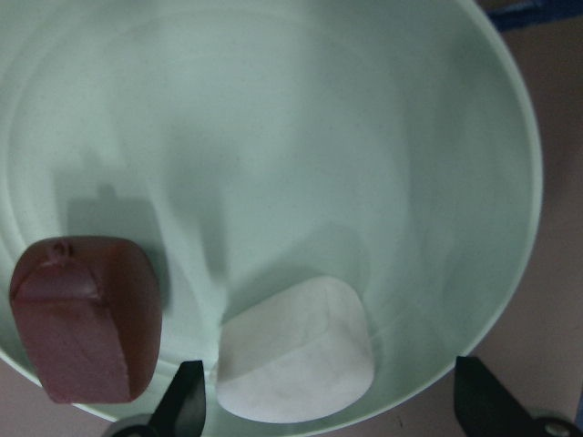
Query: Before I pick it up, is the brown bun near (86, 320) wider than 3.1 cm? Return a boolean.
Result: true
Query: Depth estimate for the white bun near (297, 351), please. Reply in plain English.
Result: Somewhere near 14.1 cm.
